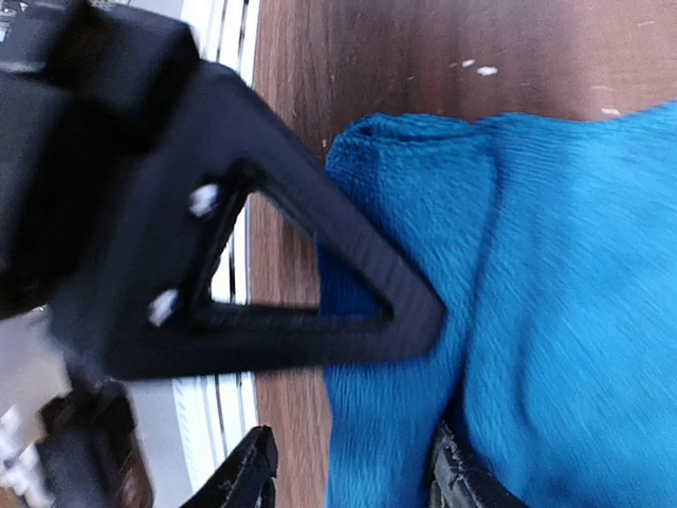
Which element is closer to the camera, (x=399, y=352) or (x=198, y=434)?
(x=399, y=352)

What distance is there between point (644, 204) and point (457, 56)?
0.073 meters

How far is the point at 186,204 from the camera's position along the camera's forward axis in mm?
60

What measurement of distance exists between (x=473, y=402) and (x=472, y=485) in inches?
1.40

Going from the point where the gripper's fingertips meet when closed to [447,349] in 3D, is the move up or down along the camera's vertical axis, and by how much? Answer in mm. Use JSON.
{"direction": "up", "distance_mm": 28}

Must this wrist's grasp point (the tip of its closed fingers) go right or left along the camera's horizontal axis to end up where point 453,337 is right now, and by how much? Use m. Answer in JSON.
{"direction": "right", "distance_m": 0.028}

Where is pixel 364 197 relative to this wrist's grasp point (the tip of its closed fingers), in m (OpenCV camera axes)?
(0.004, -0.069, 0.002)

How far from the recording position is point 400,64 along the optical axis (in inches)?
4.61

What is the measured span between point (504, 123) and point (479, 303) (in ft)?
0.169

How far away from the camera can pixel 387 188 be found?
0.094 metres

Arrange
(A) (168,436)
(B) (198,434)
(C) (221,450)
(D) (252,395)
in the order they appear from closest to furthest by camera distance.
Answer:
1. (D) (252,395)
2. (C) (221,450)
3. (B) (198,434)
4. (A) (168,436)

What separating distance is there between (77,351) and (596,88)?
0.137 metres

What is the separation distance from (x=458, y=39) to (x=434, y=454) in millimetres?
126

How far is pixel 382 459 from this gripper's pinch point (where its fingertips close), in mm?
11

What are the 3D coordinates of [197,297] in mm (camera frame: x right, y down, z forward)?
(-30, 9, 68)

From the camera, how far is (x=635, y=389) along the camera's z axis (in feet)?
0.217

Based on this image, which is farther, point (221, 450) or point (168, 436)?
point (168, 436)

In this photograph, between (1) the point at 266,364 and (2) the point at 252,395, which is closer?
(1) the point at 266,364

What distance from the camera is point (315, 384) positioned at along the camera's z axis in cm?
15.5

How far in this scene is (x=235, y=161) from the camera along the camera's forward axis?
6.4 centimetres

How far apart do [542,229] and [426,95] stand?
0.059 metres

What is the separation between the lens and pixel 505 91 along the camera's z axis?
0.304ft

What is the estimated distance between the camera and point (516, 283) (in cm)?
8.8

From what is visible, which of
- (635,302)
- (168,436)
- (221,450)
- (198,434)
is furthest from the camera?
(168,436)

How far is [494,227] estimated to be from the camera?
91 millimetres

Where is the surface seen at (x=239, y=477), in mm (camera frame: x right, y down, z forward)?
(-23, 49, 65)

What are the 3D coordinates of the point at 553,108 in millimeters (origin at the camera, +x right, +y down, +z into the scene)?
(59, -40, 83)
